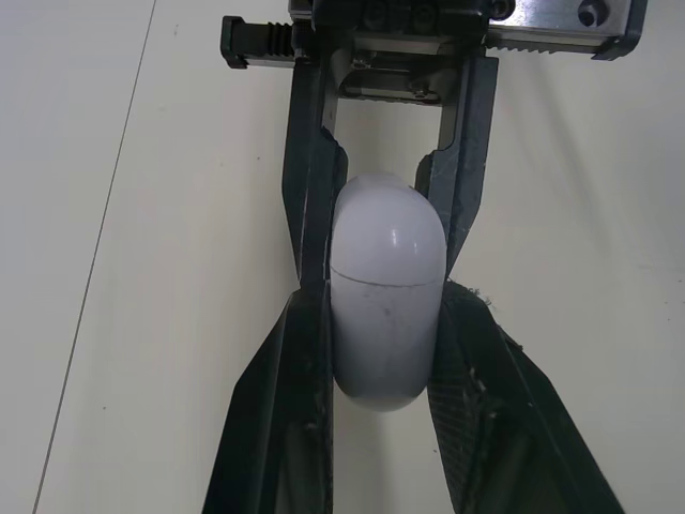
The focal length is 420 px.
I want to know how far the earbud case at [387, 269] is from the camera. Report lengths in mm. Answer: Around 71 mm
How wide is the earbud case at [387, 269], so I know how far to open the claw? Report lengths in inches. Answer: Around 0.8 in
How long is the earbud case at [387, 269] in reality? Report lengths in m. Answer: Around 0.046 m
